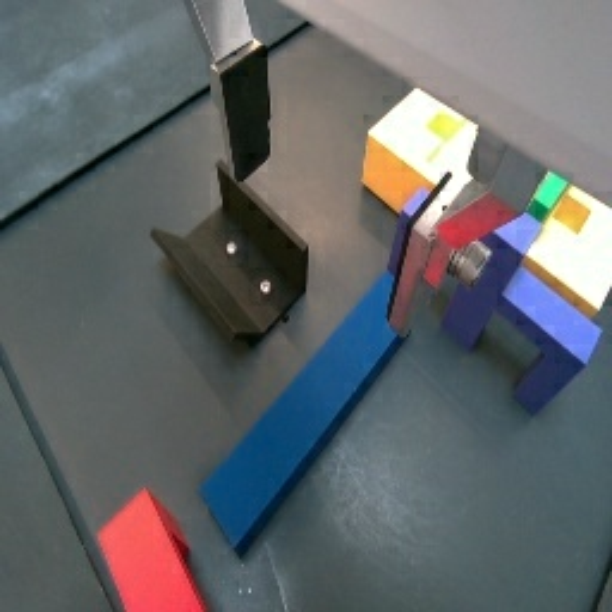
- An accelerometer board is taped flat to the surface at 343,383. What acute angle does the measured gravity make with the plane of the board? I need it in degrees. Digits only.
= 89
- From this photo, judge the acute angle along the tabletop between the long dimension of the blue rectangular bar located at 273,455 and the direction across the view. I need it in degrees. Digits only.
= 45
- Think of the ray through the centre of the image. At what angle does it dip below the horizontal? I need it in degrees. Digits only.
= 56
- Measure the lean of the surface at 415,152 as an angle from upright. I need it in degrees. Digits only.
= 90
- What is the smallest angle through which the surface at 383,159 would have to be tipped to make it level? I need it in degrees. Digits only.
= 90
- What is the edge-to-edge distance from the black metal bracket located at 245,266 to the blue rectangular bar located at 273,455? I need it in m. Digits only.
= 0.052
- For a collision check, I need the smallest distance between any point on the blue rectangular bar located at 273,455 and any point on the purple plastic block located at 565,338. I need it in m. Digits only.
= 0.071
